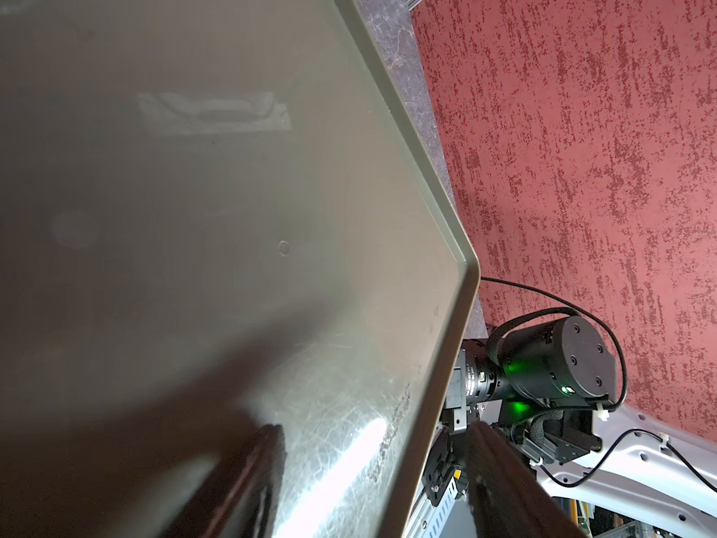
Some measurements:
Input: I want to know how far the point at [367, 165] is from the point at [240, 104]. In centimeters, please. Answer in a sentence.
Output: They're about 5.8 centimetres apart.
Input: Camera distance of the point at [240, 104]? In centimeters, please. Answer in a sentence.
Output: It's about 9.6 centimetres away.
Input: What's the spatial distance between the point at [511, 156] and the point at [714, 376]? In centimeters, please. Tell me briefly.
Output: Somewhere around 53.4 centimetres.
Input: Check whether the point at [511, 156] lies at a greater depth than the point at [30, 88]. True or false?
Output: True.
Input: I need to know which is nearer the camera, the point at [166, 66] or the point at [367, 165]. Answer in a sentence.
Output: That would be the point at [166, 66].
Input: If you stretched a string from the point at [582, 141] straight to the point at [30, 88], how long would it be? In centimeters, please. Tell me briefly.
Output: Looks like 69.0 centimetres.
